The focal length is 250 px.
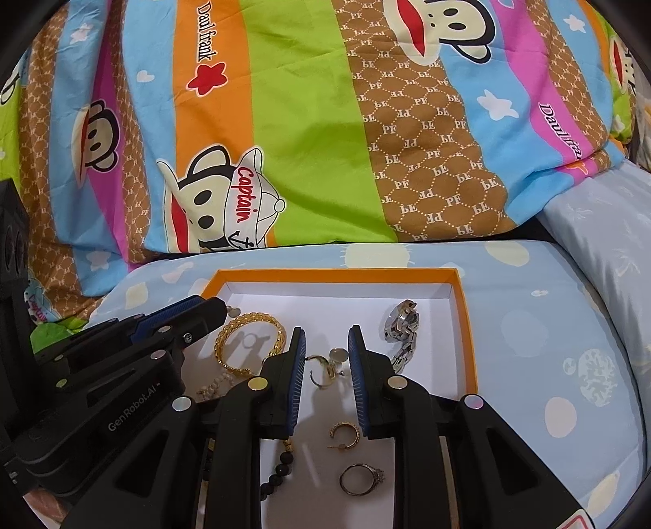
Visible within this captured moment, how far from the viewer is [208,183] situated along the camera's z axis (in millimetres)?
317

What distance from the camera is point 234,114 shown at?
29.5 cm

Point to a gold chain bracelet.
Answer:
[250,342]

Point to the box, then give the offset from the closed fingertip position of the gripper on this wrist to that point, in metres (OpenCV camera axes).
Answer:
(337, 273), offset (0.007, -0.037, 0.066)

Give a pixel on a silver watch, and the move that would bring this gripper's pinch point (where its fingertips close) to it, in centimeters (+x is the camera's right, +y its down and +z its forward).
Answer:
[400,325], offset (4.9, -0.1, 3.4)

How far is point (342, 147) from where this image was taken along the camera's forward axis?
287mm

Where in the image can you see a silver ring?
(362,480)

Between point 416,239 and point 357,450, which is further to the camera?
point 416,239

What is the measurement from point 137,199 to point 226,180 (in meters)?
0.25

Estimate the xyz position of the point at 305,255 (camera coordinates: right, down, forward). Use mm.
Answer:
(-21, -19, 257)

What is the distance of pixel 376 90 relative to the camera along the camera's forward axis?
0.871ft

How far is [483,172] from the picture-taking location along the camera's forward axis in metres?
0.23

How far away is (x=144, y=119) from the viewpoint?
277 mm

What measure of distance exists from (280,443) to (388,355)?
92mm

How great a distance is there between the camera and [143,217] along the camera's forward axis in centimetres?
37.3

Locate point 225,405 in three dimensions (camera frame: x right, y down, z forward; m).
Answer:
(-0.031, 0.041, 0.066)

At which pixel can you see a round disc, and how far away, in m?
(339,355), 0.169 m

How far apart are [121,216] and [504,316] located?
0.65m

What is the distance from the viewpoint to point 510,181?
8.21 inches

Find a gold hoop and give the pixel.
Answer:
[345, 434]

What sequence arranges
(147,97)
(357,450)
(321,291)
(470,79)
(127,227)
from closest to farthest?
(357,450) < (321,291) < (470,79) < (147,97) < (127,227)

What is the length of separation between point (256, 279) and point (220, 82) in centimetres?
32.2

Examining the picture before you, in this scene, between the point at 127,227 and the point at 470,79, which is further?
the point at 127,227
